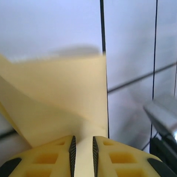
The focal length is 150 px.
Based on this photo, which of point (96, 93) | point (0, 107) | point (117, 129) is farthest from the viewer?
point (117, 129)

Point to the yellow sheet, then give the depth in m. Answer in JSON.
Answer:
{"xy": [56, 95], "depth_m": 0.087}

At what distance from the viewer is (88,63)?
3.98 inches

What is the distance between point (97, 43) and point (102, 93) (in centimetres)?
3.8

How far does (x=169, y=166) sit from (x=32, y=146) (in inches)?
5.01

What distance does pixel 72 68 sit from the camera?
0.092 metres

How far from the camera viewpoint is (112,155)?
7.0 centimetres

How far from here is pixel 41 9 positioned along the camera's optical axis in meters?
0.074

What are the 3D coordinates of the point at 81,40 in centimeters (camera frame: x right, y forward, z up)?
(-0.5, 9.6, 3.2)

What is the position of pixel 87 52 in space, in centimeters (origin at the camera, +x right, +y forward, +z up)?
(0.0, 10.2, 2.5)

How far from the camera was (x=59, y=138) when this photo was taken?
0.091 m

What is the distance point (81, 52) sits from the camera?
9.8 cm

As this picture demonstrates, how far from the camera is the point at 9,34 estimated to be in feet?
0.213

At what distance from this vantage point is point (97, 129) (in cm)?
11.8

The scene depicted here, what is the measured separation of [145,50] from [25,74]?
5.48 inches

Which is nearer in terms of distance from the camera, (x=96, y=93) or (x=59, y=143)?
(x=59, y=143)

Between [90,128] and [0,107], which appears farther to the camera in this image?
[90,128]

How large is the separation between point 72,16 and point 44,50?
1.15 inches
